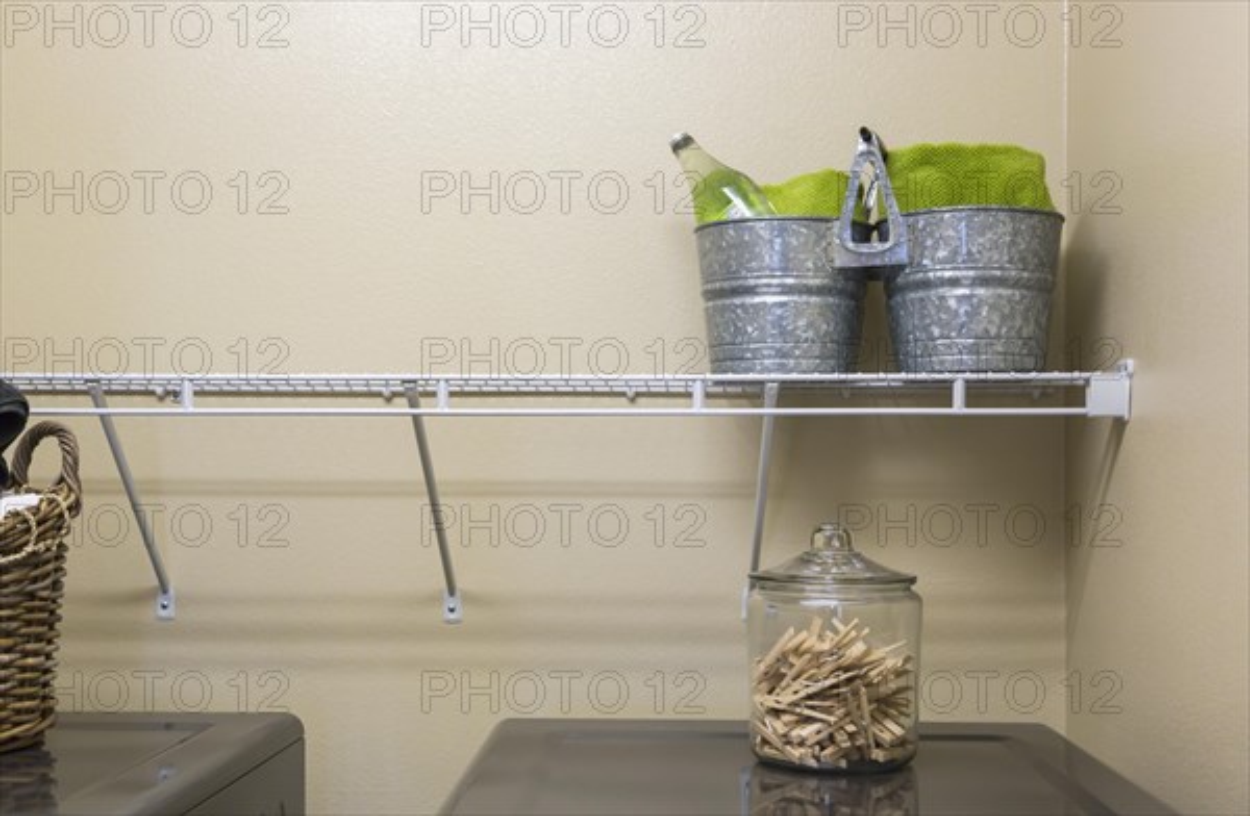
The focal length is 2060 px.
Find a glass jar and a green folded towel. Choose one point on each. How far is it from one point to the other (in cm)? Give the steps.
Glass jar: at (834, 660), depth ≈ 211.9 cm
Green folded towel: at (967, 175), depth ≈ 226.6 cm
Difference in the image plane ≈ 54.1 cm
Depth difference = 226.6 - 211.9 = 14.7 cm
Distance = sqrt(difference in the image plane^2 + depth difference^2) = sqrt(54.1^2 + 14.7^2) = 56.1 cm
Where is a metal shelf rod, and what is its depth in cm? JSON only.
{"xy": [590, 415], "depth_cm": 244.3}
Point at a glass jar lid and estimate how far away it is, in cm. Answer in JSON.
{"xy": [834, 565], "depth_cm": 218.1}
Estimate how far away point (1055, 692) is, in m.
2.508
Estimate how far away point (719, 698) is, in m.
2.530
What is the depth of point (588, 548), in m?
2.541
